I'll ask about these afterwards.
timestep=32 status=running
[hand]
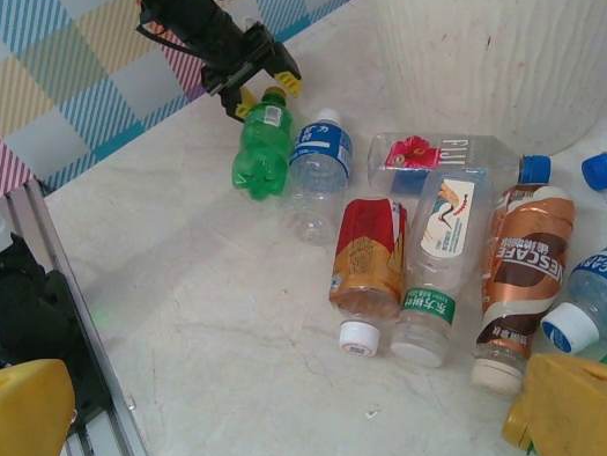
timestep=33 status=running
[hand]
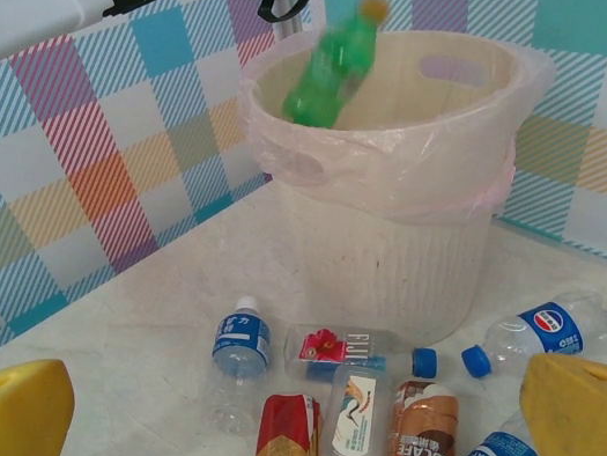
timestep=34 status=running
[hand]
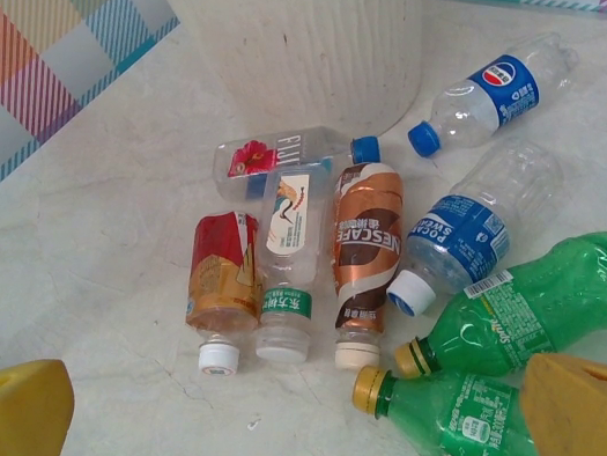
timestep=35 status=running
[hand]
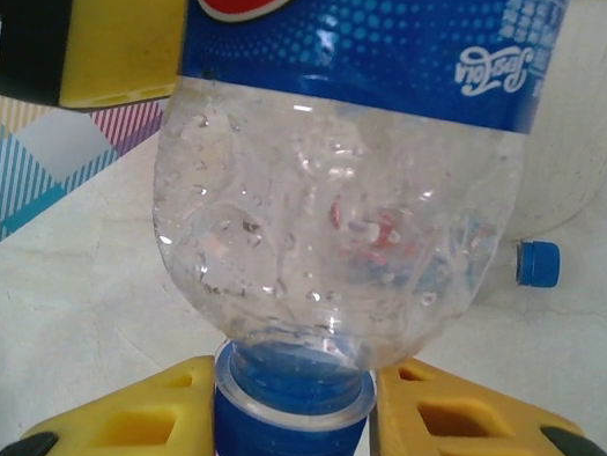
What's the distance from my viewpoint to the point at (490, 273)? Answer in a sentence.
The point at (490, 273) sits about 13.6 in away.
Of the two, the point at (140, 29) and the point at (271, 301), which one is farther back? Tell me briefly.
the point at (140, 29)
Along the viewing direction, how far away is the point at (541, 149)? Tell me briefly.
10.8 in, roughly.
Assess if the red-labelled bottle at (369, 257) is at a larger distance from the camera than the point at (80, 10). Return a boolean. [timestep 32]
false
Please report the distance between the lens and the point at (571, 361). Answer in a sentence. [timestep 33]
That's 3.4 in.
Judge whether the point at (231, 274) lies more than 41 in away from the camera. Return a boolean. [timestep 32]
false
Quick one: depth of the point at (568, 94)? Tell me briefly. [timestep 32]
Estimated at 15.4 in.
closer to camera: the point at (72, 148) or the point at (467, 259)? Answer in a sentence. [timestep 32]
The point at (467, 259) sits closer.
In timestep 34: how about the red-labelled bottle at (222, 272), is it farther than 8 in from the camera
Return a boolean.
true
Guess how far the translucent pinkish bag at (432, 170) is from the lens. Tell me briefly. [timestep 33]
Somewhere near 14.2 in.
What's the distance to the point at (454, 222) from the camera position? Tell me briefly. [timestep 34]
12.9 in.
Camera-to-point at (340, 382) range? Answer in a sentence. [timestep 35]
It's roughly 2.9 in from the lens.
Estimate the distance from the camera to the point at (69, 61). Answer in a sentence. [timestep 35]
The camera is 4.2 in from the point at (69, 61).
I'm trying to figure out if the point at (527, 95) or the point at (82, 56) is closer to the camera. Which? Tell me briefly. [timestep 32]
Should be the point at (527, 95).
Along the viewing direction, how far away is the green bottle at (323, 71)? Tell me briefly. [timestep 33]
Roughly 16.4 in from the viewpoint.
